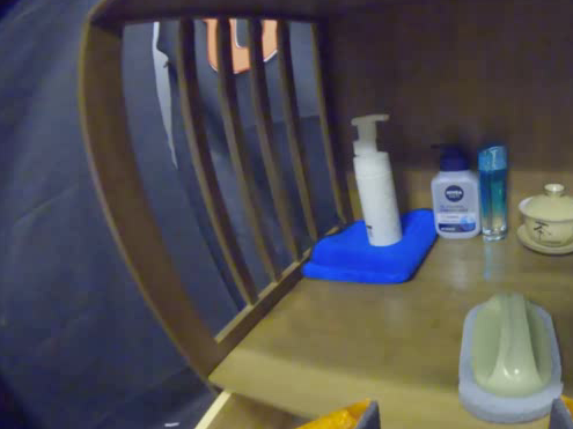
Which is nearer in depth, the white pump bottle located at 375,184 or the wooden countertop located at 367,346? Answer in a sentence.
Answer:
The nearer to the camera, of the white pump bottle located at 375,184 and the wooden countertop located at 367,346, is the wooden countertop.
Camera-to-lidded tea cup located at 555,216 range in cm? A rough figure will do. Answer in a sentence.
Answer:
The lidded tea cup located at 555,216 has a depth from the camera of 32 cm.
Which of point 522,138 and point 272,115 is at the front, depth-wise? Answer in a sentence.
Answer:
Looking at point 522,138 and point 272,115, what sits nearer the lens is point 522,138.
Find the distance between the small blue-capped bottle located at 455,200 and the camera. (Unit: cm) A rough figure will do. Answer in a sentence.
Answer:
As far as I can tell, the small blue-capped bottle located at 455,200 is 42 cm from the camera.
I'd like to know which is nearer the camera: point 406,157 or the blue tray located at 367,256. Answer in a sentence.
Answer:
Weighing point 406,157 against the blue tray located at 367,256 for camera distance, the nearer is the blue tray located at 367,256.
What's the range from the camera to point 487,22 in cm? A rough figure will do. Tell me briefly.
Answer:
The distance between the lens and point 487,22 is 35 cm.
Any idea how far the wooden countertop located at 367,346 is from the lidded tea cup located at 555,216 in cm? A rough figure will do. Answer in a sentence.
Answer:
Between the wooden countertop located at 367,346 and the lidded tea cup located at 555,216, the distance is 25 cm.
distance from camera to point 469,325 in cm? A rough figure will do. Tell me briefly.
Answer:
The distance between the lens and point 469,325 is 25 cm.
